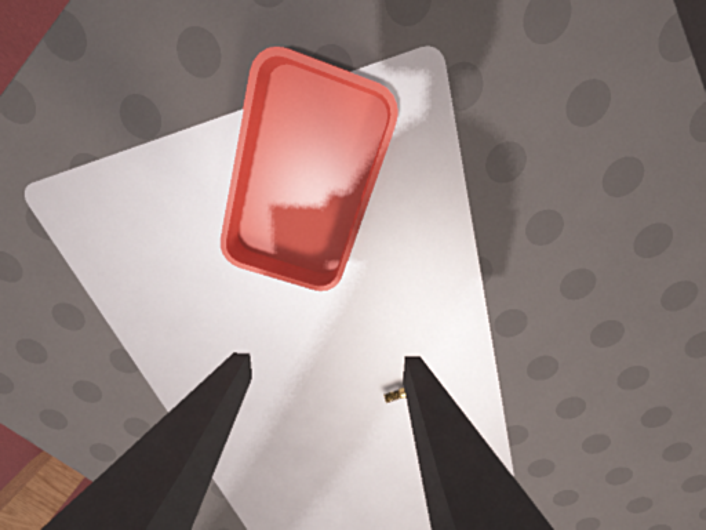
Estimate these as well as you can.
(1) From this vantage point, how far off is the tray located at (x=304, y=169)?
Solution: It's about 192 mm away.
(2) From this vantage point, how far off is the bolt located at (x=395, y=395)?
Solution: It's about 248 mm away.
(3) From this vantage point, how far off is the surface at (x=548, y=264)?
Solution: It's about 215 mm away.
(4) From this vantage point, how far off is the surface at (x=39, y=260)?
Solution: It's about 221 mm away.
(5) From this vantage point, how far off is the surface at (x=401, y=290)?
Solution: It's about 224 mm away.
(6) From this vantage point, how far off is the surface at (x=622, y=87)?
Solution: It's about 176 mm away.
